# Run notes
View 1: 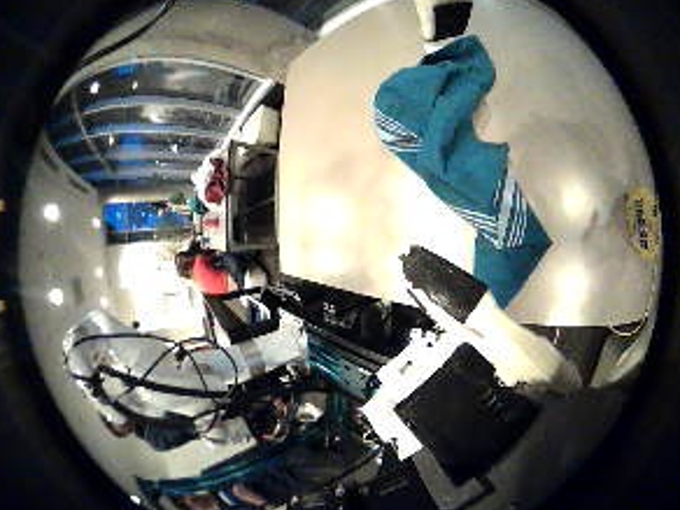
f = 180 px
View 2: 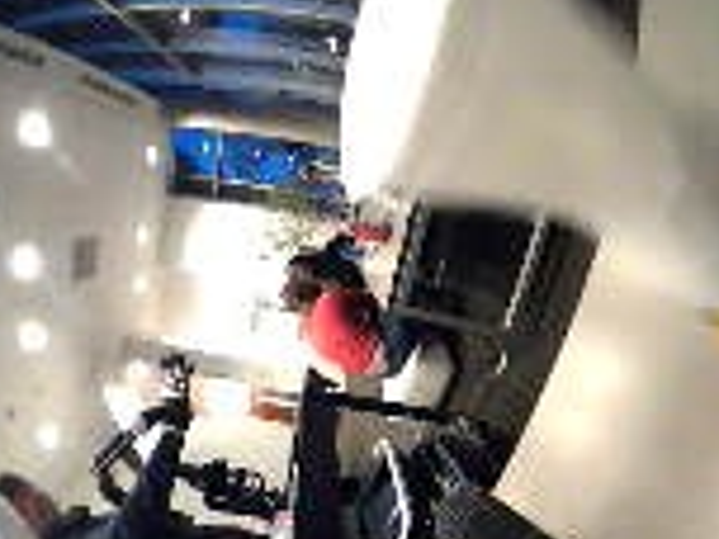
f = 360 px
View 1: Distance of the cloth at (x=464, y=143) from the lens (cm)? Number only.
19.3
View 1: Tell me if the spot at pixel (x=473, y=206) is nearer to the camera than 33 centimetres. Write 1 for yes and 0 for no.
1
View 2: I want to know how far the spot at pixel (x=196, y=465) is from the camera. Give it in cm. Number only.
101.6
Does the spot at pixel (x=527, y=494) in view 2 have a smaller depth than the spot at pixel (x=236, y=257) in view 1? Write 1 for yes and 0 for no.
1
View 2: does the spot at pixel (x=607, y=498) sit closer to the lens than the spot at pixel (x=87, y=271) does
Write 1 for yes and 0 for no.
1
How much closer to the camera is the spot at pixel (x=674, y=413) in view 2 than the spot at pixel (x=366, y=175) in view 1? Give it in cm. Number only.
17.4
